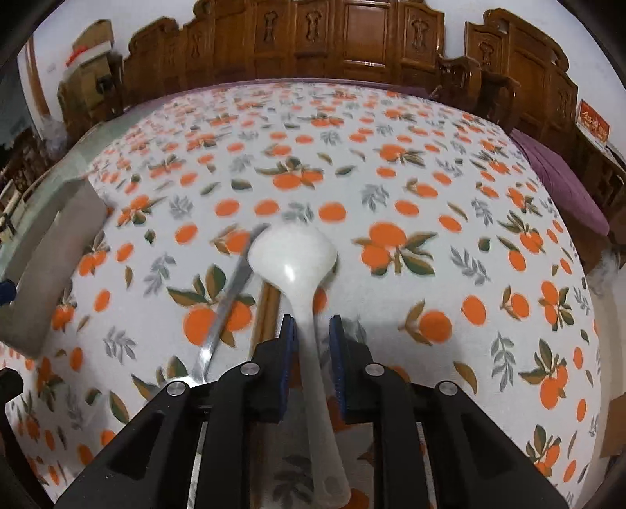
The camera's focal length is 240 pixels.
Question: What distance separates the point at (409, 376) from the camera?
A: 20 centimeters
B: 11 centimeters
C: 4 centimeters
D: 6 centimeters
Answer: B

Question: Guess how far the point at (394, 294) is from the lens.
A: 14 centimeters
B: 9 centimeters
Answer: A

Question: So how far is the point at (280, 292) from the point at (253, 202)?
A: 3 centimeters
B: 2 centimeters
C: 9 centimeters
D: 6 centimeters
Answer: C

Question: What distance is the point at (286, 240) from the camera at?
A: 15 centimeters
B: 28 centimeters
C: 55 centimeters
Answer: A

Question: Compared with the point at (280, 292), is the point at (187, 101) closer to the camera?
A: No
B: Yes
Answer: A

